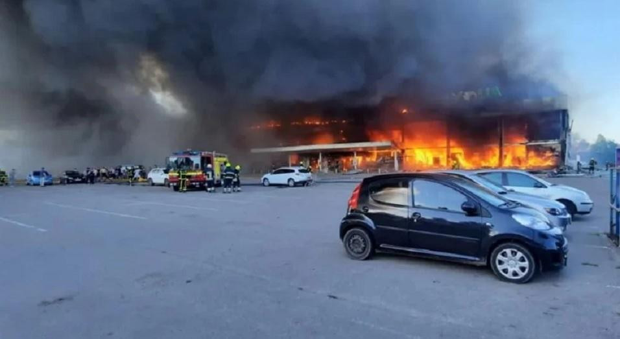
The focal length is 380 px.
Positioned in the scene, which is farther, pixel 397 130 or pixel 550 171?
pixel 397 130

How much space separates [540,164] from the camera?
47.2 metres

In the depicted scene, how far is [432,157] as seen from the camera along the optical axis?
54.5 m

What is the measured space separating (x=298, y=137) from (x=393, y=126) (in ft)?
50.1

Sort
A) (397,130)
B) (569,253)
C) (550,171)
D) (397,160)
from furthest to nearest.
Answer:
1. (397,130)
2. (397,160)
3. (550,171)
4. (569,253)

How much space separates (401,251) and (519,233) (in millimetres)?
1557

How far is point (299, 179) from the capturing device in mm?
25125

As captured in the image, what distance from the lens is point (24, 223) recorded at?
10.2 meters

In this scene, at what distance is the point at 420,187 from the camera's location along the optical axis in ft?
17.9

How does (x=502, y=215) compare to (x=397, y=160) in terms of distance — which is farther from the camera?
(x=397, y=160)

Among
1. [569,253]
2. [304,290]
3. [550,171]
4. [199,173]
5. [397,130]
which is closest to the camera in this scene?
[304,290]

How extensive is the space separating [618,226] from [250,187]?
20601mm

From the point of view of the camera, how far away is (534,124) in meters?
49.3

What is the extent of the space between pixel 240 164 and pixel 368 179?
165 ft

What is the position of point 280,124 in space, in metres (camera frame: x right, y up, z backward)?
(-4.83, 7.44, -62.69)

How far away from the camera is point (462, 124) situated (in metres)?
53.9

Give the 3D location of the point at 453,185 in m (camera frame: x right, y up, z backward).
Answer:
(1.95, -0.21, -5.21)

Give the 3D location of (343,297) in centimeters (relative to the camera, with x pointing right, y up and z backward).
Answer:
(36, -140, -418)

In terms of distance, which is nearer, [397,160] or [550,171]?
[550,171]

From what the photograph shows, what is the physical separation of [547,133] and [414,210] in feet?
169

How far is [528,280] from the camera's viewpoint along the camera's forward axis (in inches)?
181

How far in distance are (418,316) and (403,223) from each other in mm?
1946

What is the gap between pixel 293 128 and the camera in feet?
205
